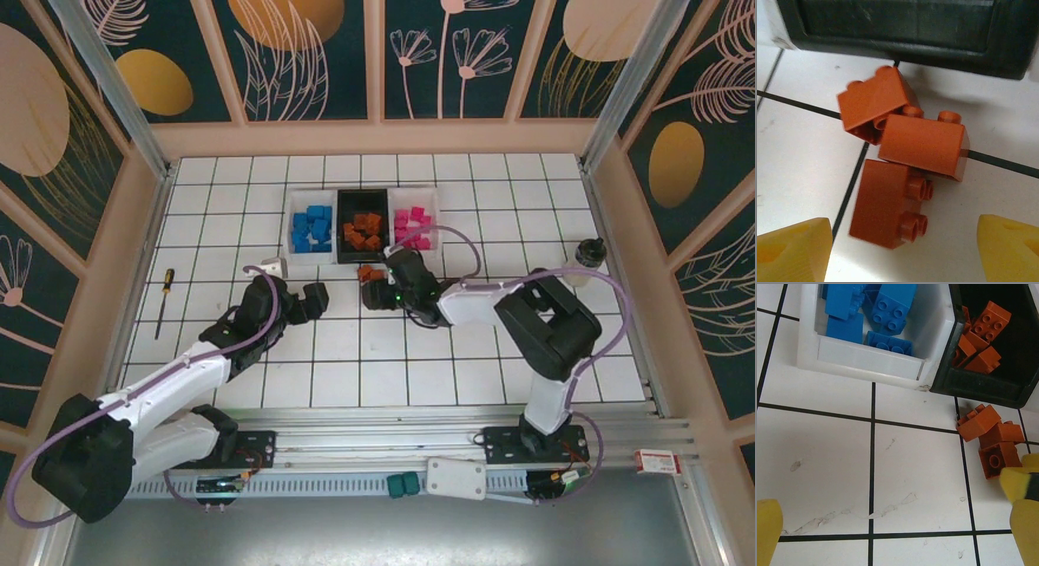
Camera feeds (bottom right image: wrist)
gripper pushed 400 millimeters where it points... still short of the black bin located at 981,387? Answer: No.
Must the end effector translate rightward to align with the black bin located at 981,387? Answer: Yes.
